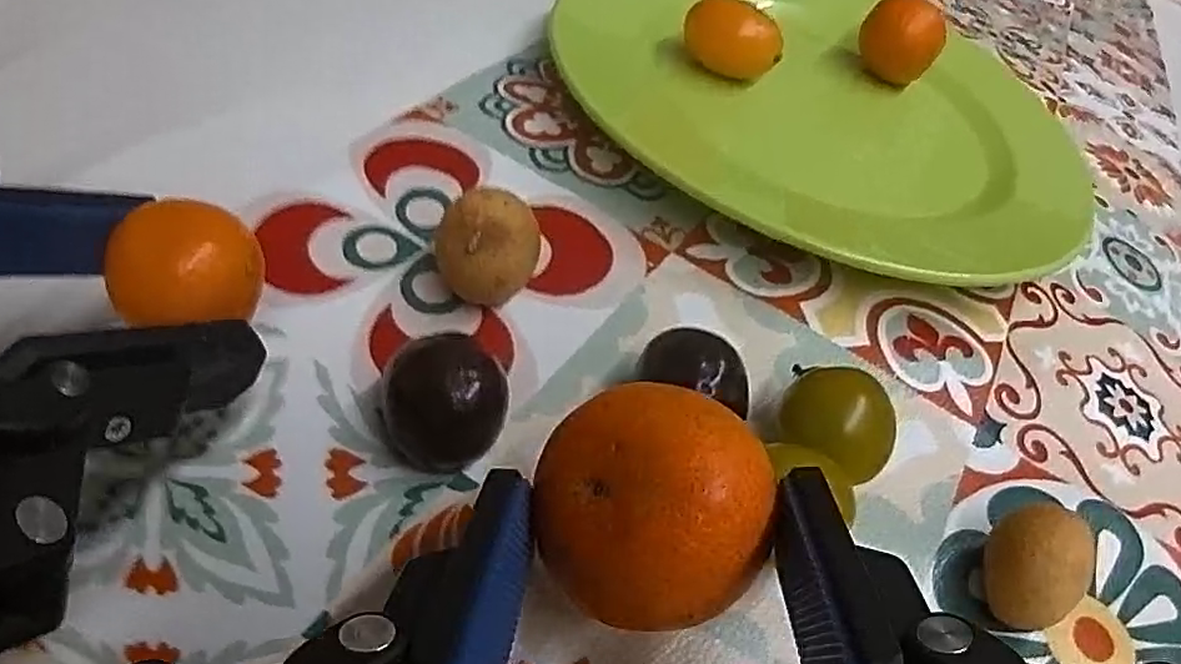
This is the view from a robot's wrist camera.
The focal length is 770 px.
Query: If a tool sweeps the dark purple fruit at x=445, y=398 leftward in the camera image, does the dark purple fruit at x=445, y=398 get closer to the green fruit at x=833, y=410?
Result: No
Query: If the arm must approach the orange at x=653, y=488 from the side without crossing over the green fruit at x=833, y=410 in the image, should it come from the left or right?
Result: Left
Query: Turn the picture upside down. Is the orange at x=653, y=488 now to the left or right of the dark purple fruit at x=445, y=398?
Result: Left
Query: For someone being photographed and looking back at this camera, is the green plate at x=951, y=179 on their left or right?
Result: Left
